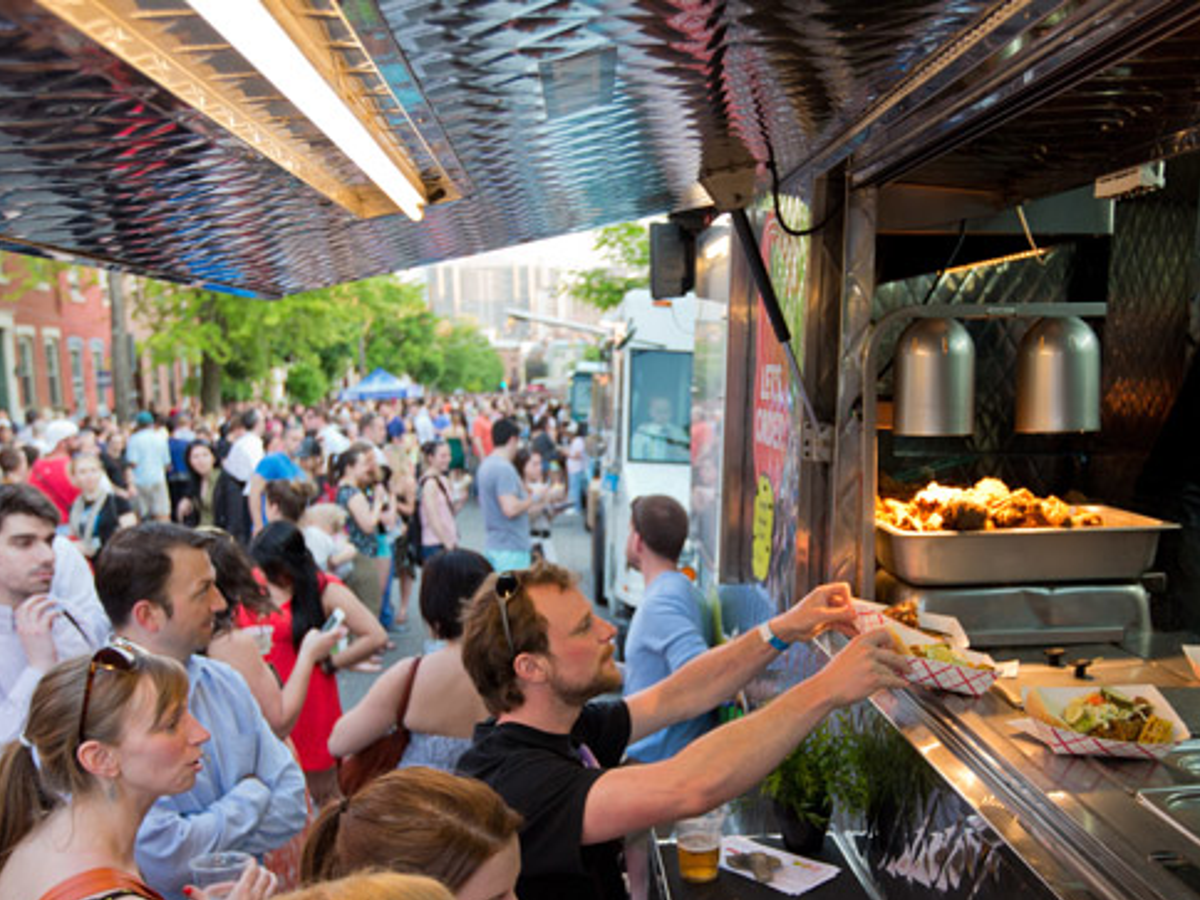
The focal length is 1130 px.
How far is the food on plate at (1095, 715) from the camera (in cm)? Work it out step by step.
Edge pixels: (1028, 703), (1176, 723)
Real size ≈ 37.5 cm
Size in the image = sqrt((1176 - 1028)^2 + (723 - 703)^2) = 149 px
Distance from the camera = focal length * real size / size in the image = 1130 * 37.5 / 149 = 284.4 cm
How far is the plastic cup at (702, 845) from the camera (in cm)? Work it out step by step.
Edge pixels: (713, 810), (706, 883)
Real size ≈ 21.0 cm
Size in the image = sqrt((713 - 706)^2 + (883 - 810)^2) = 73 px
Distance from the camera = focal length * real size / size in the image = 1130 * 21.0 / 73 = 325.1 cm
